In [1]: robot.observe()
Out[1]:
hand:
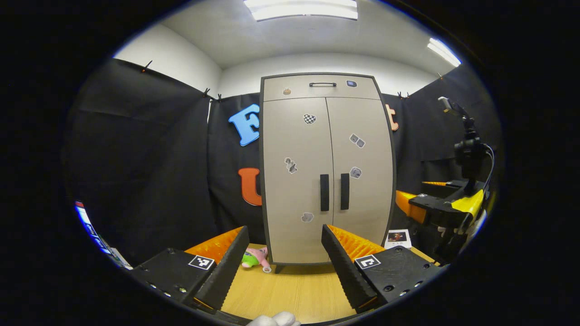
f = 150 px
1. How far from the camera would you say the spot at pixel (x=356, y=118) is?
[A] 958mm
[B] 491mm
B
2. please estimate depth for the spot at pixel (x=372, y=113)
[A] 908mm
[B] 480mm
B
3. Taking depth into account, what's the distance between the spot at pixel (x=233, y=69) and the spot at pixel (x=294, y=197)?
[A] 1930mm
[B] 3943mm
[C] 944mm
A
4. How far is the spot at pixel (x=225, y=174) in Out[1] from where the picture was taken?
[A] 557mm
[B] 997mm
B
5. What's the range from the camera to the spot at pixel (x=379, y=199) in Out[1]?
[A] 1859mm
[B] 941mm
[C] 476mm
C
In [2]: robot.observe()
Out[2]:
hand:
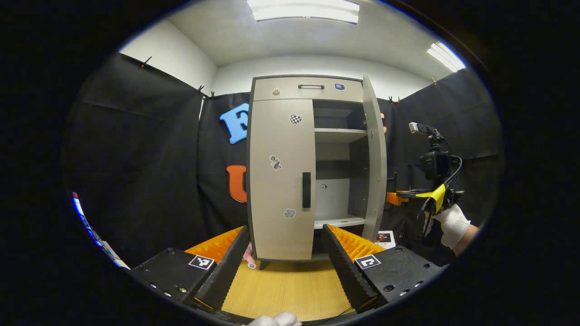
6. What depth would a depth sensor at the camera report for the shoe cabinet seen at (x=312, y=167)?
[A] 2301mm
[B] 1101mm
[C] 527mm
C
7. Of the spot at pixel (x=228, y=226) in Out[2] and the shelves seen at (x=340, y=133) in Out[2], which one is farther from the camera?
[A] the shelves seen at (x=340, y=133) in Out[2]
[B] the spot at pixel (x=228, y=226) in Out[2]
B
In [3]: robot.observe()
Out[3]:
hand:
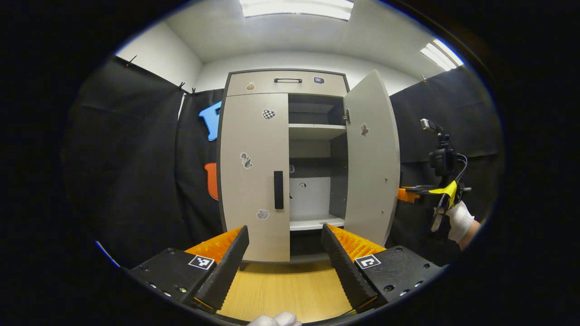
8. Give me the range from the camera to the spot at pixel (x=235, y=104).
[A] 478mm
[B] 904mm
A
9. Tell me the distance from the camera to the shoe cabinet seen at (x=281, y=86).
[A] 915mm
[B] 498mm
B
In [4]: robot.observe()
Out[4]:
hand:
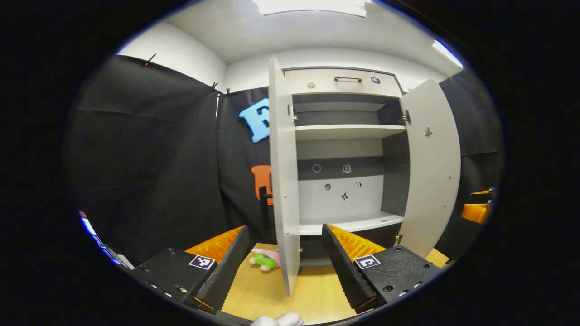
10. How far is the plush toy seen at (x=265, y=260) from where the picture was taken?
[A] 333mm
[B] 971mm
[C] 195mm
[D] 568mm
D
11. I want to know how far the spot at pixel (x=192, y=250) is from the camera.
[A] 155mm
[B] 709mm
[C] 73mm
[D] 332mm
C
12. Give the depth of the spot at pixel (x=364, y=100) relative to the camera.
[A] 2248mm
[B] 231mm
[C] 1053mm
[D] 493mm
D
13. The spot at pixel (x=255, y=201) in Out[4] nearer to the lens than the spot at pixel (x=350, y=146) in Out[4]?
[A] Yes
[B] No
B
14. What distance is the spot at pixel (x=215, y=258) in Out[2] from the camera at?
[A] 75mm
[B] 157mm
A
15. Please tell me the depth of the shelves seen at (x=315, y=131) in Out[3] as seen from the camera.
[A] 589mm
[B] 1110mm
A
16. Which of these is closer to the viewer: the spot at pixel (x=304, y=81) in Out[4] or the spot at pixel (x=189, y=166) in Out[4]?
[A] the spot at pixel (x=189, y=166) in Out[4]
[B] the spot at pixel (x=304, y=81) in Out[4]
B
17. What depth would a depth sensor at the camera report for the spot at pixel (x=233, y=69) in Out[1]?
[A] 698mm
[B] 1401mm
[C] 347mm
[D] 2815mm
B
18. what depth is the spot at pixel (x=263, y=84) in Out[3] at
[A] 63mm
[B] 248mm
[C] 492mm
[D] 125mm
C
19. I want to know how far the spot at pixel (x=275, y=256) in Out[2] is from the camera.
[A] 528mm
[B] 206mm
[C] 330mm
A
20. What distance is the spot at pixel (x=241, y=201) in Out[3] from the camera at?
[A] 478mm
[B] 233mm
A
